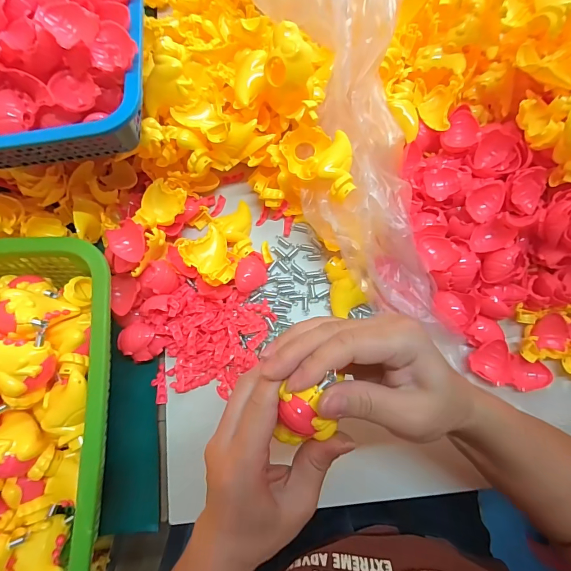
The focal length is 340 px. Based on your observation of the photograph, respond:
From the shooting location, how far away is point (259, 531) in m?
0.196

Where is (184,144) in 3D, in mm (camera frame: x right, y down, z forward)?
(-112, -156, 376)

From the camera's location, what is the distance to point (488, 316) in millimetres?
376

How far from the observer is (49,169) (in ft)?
1.240

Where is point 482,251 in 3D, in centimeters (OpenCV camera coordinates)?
(21.8, -3.8, 37.5)

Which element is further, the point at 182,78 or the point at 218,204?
the point at 218,204

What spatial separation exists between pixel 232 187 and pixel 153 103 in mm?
127

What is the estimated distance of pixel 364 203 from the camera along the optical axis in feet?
1.117

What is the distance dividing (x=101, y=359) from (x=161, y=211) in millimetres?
177

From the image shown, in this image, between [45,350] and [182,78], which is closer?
[45,350]

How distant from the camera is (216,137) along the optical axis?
361 mm

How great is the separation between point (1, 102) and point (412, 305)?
0.434 metres

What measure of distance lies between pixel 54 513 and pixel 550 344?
0.550 meters

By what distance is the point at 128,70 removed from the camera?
0.292 metres

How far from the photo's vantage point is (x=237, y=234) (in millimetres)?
416

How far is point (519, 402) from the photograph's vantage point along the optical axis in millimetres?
378

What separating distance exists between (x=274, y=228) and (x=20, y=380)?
0.300m

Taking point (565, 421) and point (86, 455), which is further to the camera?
point (565, 421)

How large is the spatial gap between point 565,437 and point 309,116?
357 millimetres

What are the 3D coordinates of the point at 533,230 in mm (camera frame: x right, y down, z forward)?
(267, -59, 365)

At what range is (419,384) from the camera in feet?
0.644
